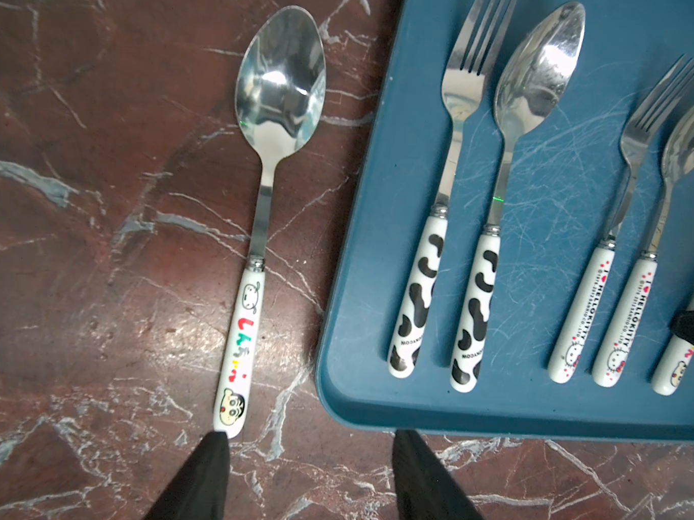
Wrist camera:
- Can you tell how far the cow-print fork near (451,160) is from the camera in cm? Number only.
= 17.1
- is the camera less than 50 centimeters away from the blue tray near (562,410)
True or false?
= True
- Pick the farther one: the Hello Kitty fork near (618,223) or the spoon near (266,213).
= Hello Kitty fork
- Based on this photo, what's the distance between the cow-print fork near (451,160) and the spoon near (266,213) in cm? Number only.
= 9.2
